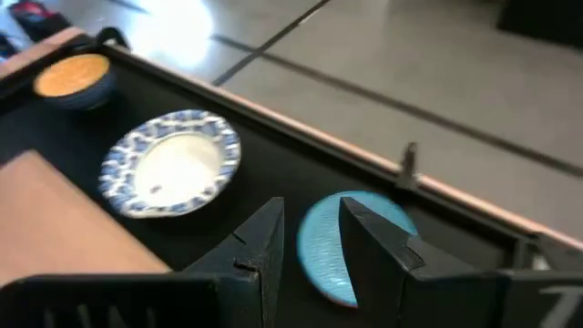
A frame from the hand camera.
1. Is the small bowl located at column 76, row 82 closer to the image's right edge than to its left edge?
no
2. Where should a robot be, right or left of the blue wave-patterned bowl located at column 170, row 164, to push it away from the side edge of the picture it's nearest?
left
